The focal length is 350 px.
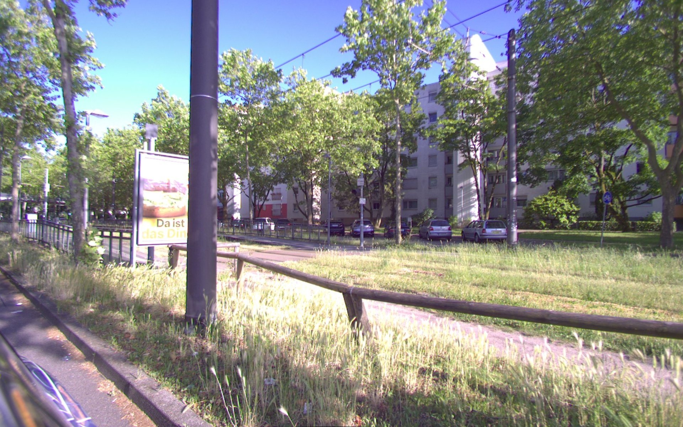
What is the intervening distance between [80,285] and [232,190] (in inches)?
1935

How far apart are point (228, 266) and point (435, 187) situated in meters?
39.4

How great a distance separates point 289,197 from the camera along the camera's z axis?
61335 mm

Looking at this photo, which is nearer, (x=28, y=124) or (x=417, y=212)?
(x=28, y=124)

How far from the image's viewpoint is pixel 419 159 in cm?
4739

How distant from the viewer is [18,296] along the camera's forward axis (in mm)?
6571

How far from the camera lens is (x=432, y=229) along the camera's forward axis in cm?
2404

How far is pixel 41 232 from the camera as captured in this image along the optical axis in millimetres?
14167

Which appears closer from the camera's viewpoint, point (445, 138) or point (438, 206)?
point (445, 138)

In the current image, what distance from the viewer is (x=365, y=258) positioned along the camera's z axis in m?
12.0

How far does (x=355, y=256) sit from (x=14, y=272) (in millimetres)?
9643

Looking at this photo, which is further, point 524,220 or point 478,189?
point 524,220

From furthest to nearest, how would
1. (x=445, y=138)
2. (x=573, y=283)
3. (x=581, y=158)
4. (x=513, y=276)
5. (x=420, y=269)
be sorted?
(x=445, y=138)
(x=581, y=158)
(x=420, y=269)
(x=513, y=276)
(x=573, y=283)

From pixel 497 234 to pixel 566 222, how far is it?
17268 mm

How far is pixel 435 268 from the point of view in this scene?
9.85m

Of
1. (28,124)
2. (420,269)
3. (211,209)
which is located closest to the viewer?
(211,209)

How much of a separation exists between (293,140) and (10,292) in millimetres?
21171

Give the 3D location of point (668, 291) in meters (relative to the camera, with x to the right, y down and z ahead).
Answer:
(5.54, 1.28, 5.91)

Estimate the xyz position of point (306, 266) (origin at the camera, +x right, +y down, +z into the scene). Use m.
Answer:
(-0.86, 1.51, 10.15)

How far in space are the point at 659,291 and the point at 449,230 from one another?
1816cm

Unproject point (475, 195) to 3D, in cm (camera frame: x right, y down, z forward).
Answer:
(1544, -176, 3924)

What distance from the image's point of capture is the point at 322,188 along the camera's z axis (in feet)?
152

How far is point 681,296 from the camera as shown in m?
5.75
